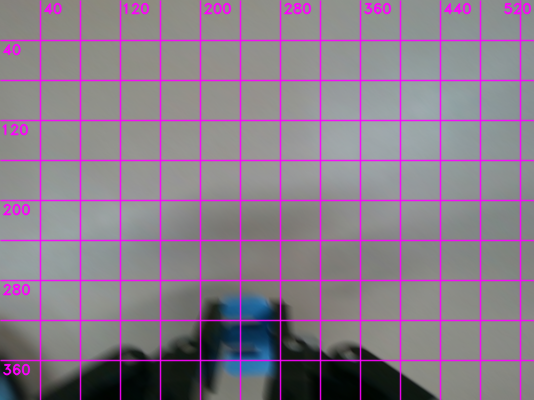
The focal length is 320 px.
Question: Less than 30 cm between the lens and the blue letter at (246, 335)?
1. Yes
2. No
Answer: 1. Yes

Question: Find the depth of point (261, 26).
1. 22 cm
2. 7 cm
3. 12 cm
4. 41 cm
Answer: 1. 22 cm

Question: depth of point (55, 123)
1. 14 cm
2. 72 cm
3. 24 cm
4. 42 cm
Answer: 3. 24 cm

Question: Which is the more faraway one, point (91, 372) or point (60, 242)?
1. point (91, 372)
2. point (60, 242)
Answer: 2. point (60, 242)

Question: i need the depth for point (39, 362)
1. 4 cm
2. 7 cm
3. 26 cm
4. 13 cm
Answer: 3. 26 cm

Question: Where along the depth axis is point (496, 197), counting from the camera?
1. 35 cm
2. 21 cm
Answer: 2. 21 cm

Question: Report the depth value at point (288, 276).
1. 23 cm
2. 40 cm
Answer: 1. 23 cm

